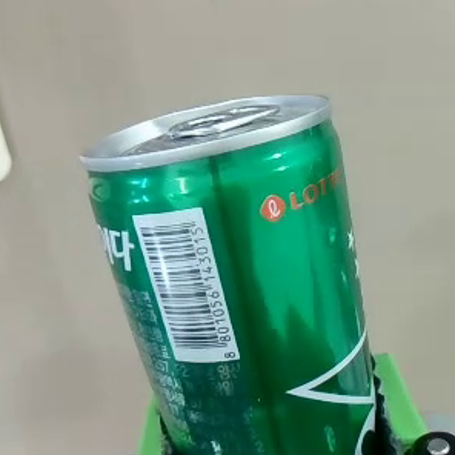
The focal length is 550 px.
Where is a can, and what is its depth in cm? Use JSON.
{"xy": [219, 200], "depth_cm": 9.7}
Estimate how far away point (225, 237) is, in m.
0.100
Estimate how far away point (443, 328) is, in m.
0.484
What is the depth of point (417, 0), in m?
0.439
